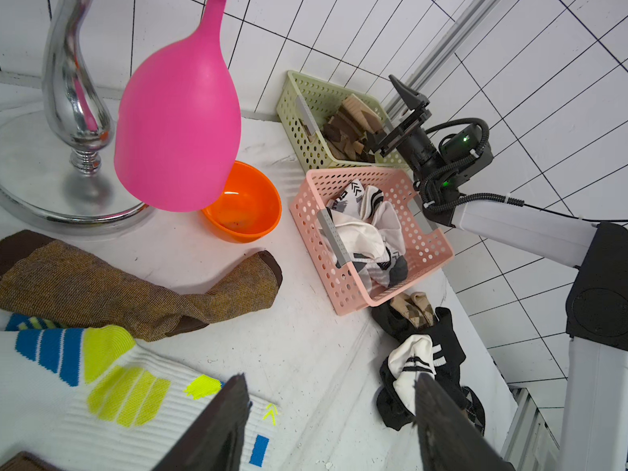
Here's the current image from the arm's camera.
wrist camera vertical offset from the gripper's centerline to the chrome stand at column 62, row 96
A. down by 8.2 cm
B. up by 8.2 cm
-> B. up by 8.2 cm
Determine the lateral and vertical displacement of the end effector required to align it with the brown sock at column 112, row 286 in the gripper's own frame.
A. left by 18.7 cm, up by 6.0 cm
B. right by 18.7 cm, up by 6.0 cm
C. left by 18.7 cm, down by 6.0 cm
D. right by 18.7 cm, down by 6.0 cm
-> C. left by 18.7 cm, down by 6.0 cm
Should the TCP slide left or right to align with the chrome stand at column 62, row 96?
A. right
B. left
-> B. left
